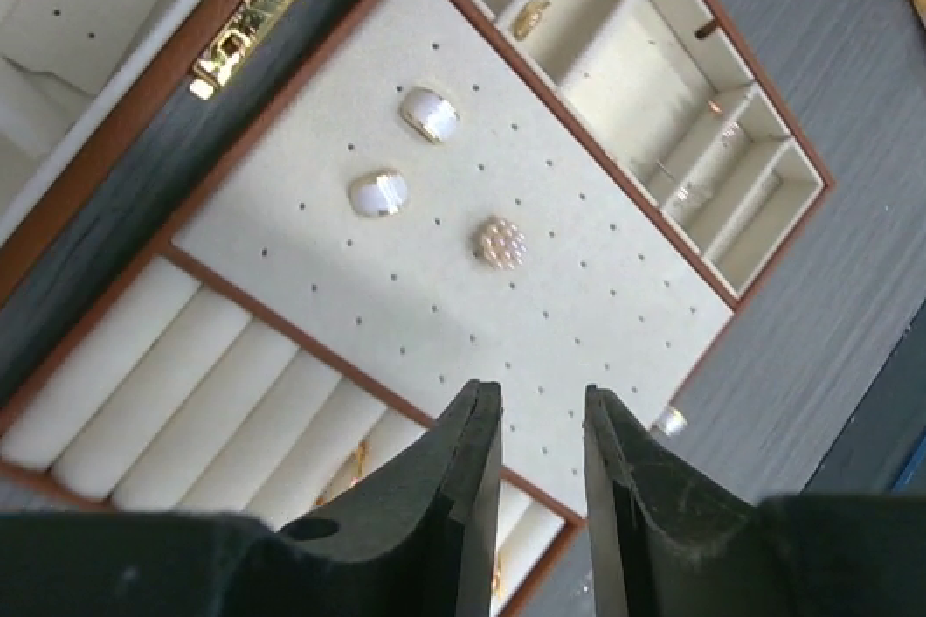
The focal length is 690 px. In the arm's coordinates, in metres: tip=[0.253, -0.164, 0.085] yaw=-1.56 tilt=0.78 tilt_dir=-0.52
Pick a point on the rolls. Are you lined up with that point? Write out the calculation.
Rolls: at (203, 397)
Spot straight below the gripper: (461, 341)
Error right in the picture ≈ -0.066 m
Error up in the picture ≈ -0.006 m
Picture right, in the arm's axes = (cos(yaw), sin(yaw)) = (cos(-1.56), sin(-1.56)) = (0.011, -1.000)
Picture up, in the arm's axes = (-sin(yaw), cos(yaw)) = (1.000, 0.011)
Move = error right * picture right + error up * picture up = -0.066 * (0.011, -1.000) + (-0.006) * (1.000, 0.011) = (-0.007, 0.066) m
Goal = tip + move = (0.253, -0.164) + (-0.007, 0.066) = (0.246, -0.098) m
Length of the move = sqrt((-0.007)^2 + 0.066^2) = 0.066 m
Lined up (within 0.02 m)? 0.066 >= 0.02, so no
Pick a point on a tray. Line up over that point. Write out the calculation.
Tray: at (580, 320)
Spot straight below the gripper: (461, 341)
Error right in the picture ≈ 0.039 m
Error up in the picture ≈ 0.002 m
Picture right, in the arm's axes = (cos(yaw), sin(yaw)) = (cos(-1.56), sin(-1.56)) = (0.011, -1.000)
Picture up, in the arm's axes = (-sin(yaw), cos(yaw)) = (1.000, 0.011)
Move = error right * picture right + error up * picture up = 0.039 * (0.011, -1.000) + 0.002 * (1.000, 0.011) = (0.002, -0.039) m
Goal = tip + move = (0.253, -0.164) + (0.002, -0.039) = (0.255, -0.203) m
Length of the move = sqrt(0.002^2 + (-0.039)^2) = 0.039 m
Lined up before moving (within 0.02 m)? 0.039 >= 0.02, so no
